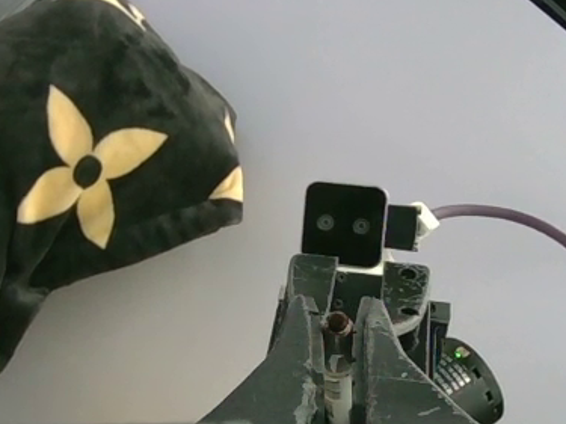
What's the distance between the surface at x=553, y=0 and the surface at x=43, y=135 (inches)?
~96.6in.
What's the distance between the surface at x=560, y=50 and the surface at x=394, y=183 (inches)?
~11.3in.
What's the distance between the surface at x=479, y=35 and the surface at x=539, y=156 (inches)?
~7.1in.
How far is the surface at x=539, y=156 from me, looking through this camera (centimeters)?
~82.5cm.
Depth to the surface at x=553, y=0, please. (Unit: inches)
~101.3in.
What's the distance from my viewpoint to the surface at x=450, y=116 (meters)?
~0.841m.
